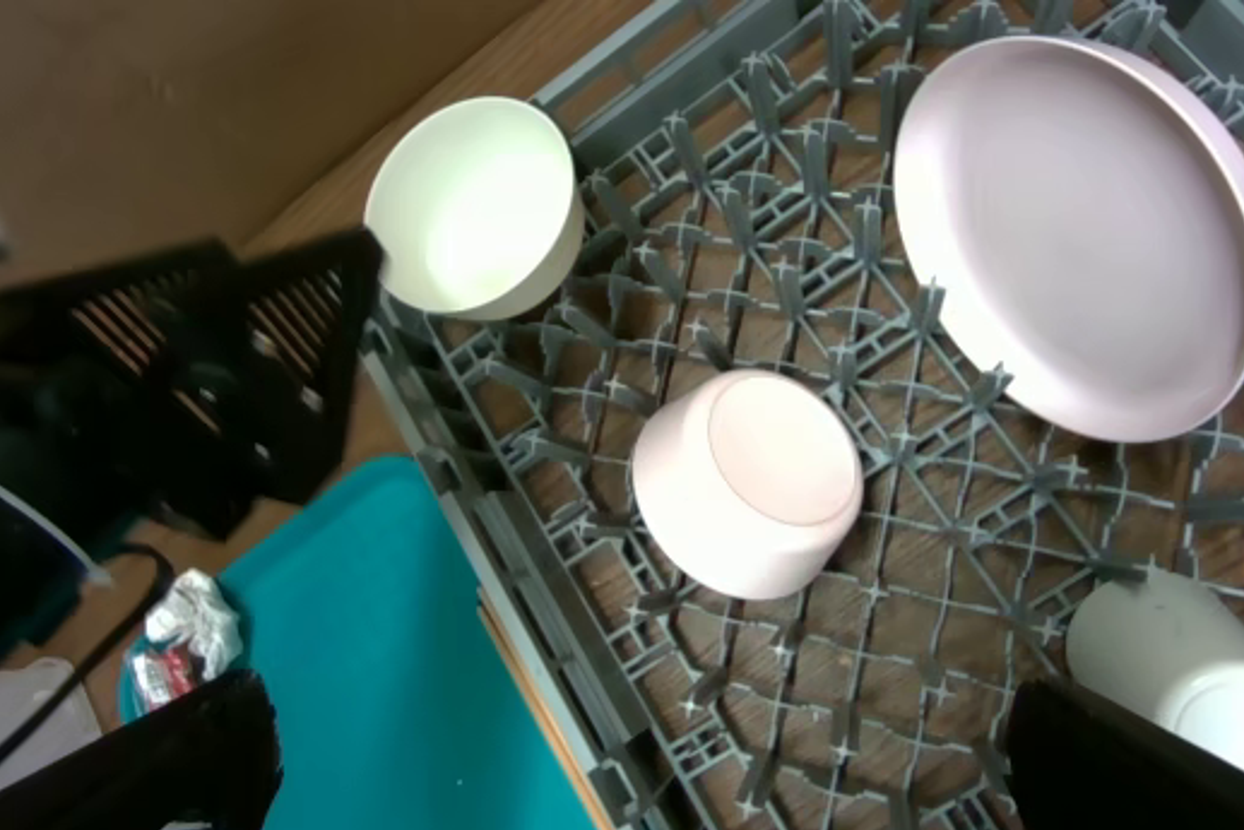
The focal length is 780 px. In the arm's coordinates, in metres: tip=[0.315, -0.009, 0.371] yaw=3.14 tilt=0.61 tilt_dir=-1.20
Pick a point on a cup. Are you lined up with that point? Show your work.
Cup: at (1165, 653)
Spot straight below the gripper: (795, 580)
Error right in the picture ≈ 0.156 m
Error up in the picture ≈ -0.027 m
Picture right, in the arm's axes = (cos(yaw), sin(yaw)) = (cos(3.14), sin(3.14)) = (-1.000, 0.002)
Picture up, in the arm's axes = (-sin(yaw), cos(yaw)) = (-0.002, -1.000)
Move = error right × picture right + error up × picture up = 0.156 × (-1.000, 0.002) + (-0.027) × (-0.002, -1.000) = (-0.156, 0.027) m
Target = tip + move = (0.315, -0.009) + (-0.156, 0.027) = (0.159, 0.018) m
Length of the move = √((-0.156)² + 0.027²) = 0.158 m
Lined up (within 0.02 m)? 0.158 ≥ 0.02, so no
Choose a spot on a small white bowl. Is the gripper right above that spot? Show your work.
Small white bowl: at (475, 212)
Spot straight below the gripper: (795, 580)
Error right in the picture ≈ -0.163 m
Error up in the picture ≈ 0.192 m
Picture right, in the arm's axes = (cos(yaw), sin(yaw)) = (cos(3.14), sin(3.14)) = (-1.000, 0.002)
Picture up, in the arm's axes = (-sin(yaw), cos(yaw)) = (-0.002, -1.000)
Move = error right × picture right + error up × picture up = -0.163 × (-1.000, 0.002) + 0.192 × (-0.002, -1.000) = (0.163, -0.192) m
Target = tip + move = (0.315, -0.009) + (0.163, -0.192) = (0.478, -0.201) m
Length of the move = √(0.163² + (-0.192)²) = 0.252 m
Lined up (within 0.02 m)? 0.252 ≥ 0.02, so no
